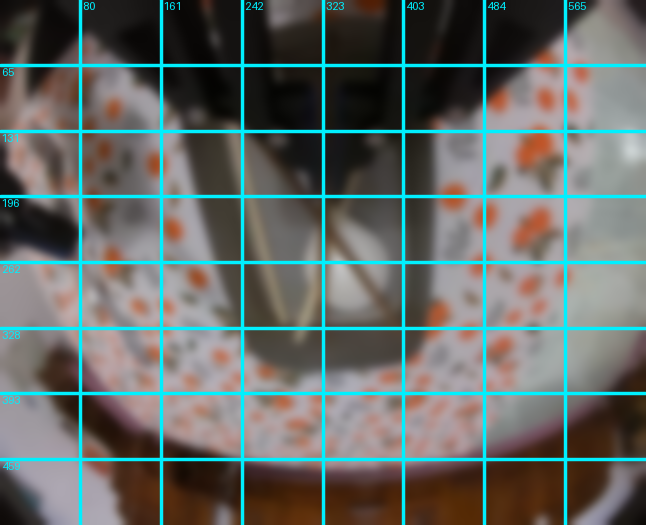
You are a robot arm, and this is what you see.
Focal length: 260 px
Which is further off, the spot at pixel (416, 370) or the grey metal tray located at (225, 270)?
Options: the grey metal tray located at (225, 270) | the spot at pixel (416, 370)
the spot at pixel (416, 370)

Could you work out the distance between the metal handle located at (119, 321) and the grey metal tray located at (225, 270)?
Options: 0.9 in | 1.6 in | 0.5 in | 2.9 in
2.9 in

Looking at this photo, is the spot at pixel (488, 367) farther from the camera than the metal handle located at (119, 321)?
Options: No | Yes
Yes

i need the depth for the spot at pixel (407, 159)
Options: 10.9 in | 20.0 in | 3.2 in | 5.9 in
5.9 in

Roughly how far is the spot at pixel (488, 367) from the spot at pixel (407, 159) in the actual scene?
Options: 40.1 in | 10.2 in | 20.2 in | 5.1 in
10.2 in

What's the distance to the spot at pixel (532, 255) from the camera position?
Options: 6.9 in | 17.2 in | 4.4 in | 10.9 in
6.9 in

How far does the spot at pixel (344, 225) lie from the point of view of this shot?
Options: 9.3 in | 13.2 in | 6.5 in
6.5 in

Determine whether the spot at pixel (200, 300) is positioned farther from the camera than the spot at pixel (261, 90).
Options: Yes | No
Yes

